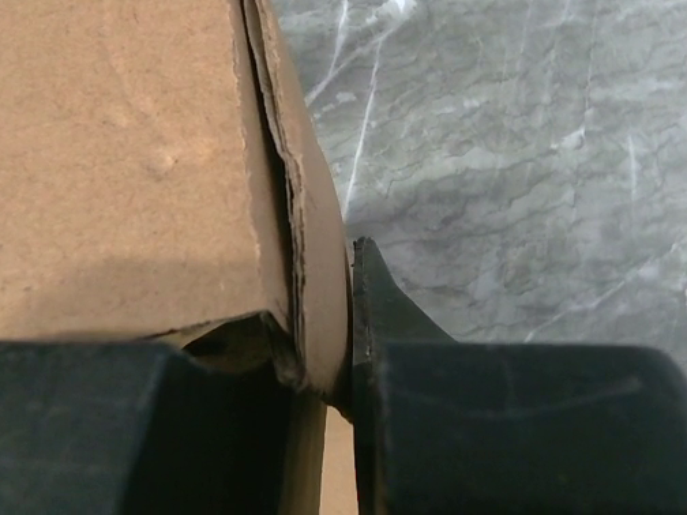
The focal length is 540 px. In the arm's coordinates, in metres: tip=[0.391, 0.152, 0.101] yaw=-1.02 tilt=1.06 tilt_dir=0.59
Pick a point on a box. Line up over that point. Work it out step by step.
Box: pixel (126, 181)
Going straight down, the gripper lands at: (345, 251)
Error right in the picture ≈ -0.023 m
Error up in the picture ≈ 0.005 m
Picture right, in the arm's axes = (cos(yaw), sin(yaw)) = (cos(-1.02), sin(-1.02)) = (0.523, -0.852)
Picture up, in the arm's axes = (-sin(yaw), cos(yaw)) = (0.852, 0.523)
Move = error right × picture right + error up × picture up = -0.023 × (0.523, -0.852) + 0.005 × (0.852, 0.523) = (-0.008, 0.022) m
Goal = tip + move = (0.391, 0.152) + (-0.008, 0.022) = (0.383, 0.174) m
Distance to move = √((-0.008)² + 0.022²) = 0.023 m
Already lined up (within 0.02 m)? 0.023 ≥ 0.02, so no
